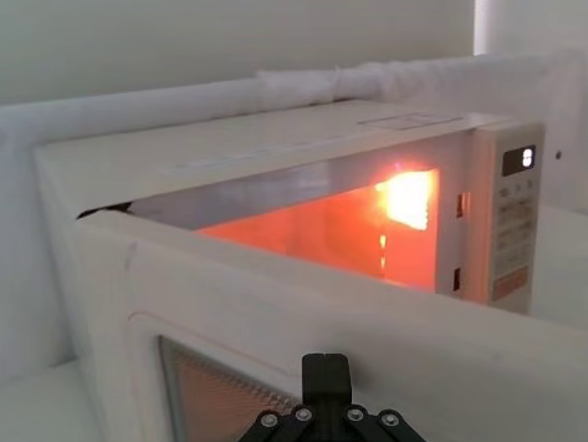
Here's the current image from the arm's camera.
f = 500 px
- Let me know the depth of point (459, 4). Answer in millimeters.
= 1005
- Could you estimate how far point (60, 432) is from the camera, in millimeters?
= 476
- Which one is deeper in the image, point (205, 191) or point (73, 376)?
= point (73, 376)
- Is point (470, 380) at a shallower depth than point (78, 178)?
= yes
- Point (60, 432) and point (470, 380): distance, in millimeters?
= 446
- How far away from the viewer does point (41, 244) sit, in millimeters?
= 526
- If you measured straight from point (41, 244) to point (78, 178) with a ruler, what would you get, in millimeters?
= 217
